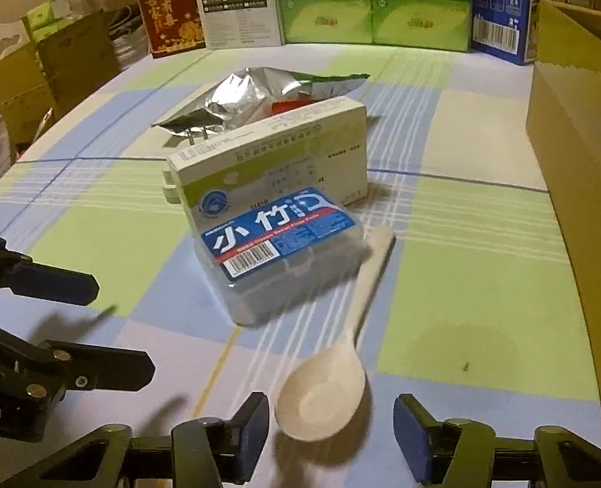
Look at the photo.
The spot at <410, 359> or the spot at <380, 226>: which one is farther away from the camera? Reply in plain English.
Farther: the spot at <380, 226>
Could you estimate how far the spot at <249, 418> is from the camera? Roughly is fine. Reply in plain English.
110 mm or so.
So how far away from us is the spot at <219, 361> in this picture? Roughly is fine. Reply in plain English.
The camera is 210 mm from the spot at <219, 361>.
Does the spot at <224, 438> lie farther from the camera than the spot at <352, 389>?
no
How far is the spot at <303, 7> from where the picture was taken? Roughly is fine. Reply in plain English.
Maybe 551 mm.
